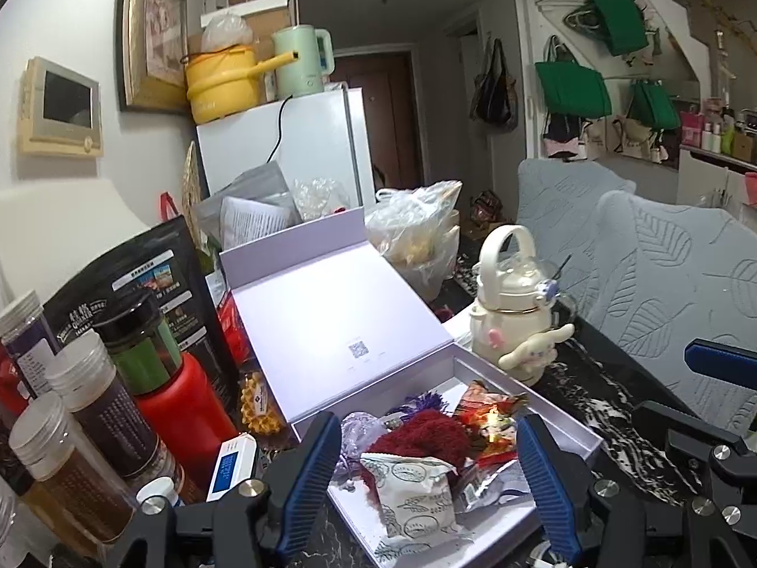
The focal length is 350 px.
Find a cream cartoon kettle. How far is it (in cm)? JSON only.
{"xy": [511, 305], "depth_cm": 36.5}
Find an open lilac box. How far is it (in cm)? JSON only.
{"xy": [566, 432], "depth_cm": 32.4}
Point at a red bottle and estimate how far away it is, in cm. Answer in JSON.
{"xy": [180, 397], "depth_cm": 25.8}
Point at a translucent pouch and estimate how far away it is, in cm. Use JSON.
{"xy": [355, 429], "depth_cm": 35.3}
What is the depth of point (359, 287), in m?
0.472
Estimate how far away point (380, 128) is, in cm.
341.5
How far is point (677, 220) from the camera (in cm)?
48.5
